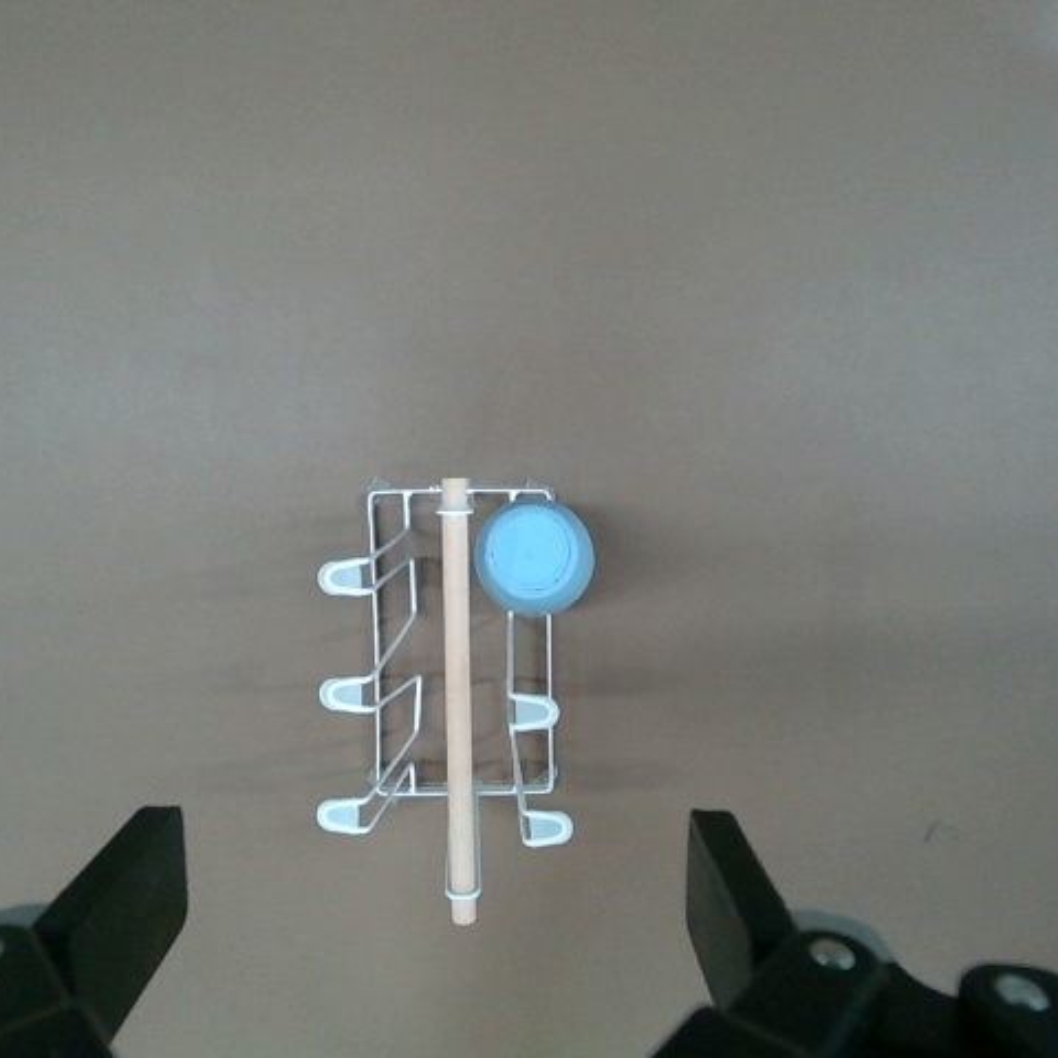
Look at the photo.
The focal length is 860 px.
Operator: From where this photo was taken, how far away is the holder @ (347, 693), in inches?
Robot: 19.1 in
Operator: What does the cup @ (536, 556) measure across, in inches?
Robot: 2.7 in
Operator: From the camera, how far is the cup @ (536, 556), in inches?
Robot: 18.6 in
